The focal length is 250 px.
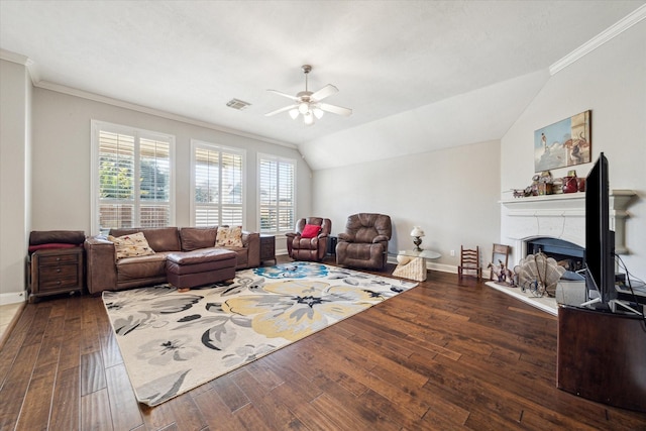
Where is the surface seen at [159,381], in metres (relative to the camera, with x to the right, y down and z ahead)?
(-1.09, 1.11, 1.69)

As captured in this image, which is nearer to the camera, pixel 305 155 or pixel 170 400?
pixel 170 400

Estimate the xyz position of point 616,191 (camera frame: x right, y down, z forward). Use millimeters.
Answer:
(2752, -227, 2375)

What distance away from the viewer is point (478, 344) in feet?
7.17

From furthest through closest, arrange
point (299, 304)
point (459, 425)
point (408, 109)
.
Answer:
point (408, 109), point (299, 304), point (459, 425)

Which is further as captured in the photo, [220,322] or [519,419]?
[220,322]

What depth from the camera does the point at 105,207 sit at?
4.26m

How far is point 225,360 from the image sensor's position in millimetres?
1930

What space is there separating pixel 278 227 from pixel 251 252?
1.88 m

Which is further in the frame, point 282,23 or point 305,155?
point 305,155

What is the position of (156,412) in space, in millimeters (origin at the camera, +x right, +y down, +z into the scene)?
(-939, 1113, 1431)

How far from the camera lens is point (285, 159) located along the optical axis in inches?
272

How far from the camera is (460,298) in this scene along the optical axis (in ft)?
11.1

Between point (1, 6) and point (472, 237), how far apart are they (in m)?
6.61

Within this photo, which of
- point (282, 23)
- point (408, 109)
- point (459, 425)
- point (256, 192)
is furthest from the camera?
point (256, 192)

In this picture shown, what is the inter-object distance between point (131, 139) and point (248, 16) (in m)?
3.46

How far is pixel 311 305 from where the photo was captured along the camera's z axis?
3043 mm

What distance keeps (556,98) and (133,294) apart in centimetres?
614

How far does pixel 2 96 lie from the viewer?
3.03 meters

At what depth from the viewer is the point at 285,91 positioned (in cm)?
391

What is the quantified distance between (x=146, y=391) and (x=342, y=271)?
3.55 m

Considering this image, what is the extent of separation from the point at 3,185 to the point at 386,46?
15.6 ft

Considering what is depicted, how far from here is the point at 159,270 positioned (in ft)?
12.6
